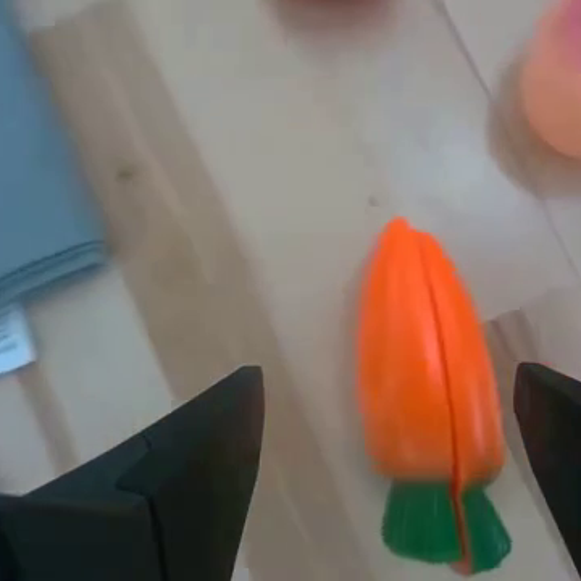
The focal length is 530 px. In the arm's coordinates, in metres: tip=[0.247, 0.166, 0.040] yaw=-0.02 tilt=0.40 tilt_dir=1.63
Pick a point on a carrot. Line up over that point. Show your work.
Carrot: pixel (433, 396)
Where the gripper would land: (385, 370)
Offset right in the image: about 0.012 m
Offset up in the image: about -0.006 m
Image right, in the arm's axes = (cos(yaw), sin(yaw)) = (cos(-0.02), sin(-0.02)) = (1.000, -0.020)
Image up, in the arm's axes = (-sin(yaw), cos(yaw)) = (0.020, 1.000)
Move = offset right * image right + offset up * image up = 0.012 * (1.000, -0.020) + (-0.006) * (0.020, 1.000) = (0.012, -0.006) m
Target = tip + move = (0.247, 0.166) + (0.012, -0.006) = (0.259, 0.160) m
Length of the move = sqrt(0.012^2 + (-0.006)^2) = 0.013 m
Lined up already (within 0.02 m)? 0.013 < 0.02, so yes
